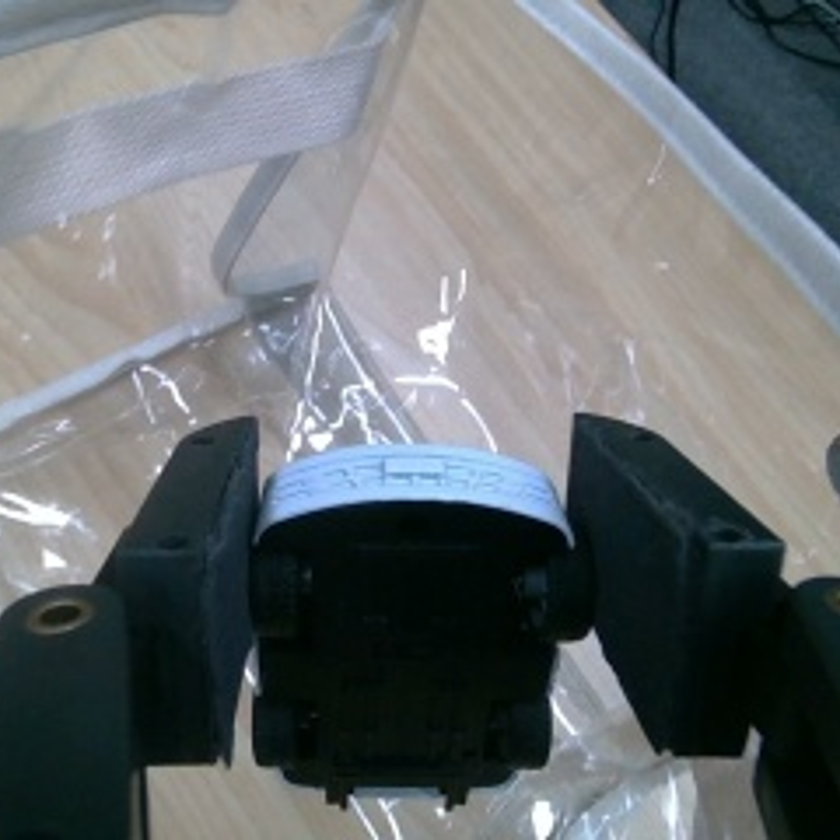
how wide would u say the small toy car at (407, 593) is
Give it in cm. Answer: About 3.6 cm.
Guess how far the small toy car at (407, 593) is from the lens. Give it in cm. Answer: About 9.2 cm.
